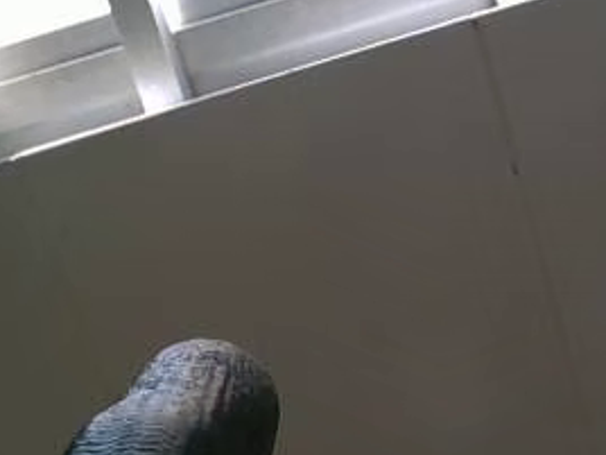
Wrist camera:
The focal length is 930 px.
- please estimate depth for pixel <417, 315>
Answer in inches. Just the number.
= 15
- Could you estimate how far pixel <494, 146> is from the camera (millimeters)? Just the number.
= 368
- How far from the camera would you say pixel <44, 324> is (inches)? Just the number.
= 16
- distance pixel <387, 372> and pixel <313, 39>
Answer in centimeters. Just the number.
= 16
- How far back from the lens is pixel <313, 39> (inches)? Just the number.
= 18
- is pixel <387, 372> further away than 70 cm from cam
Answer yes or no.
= no
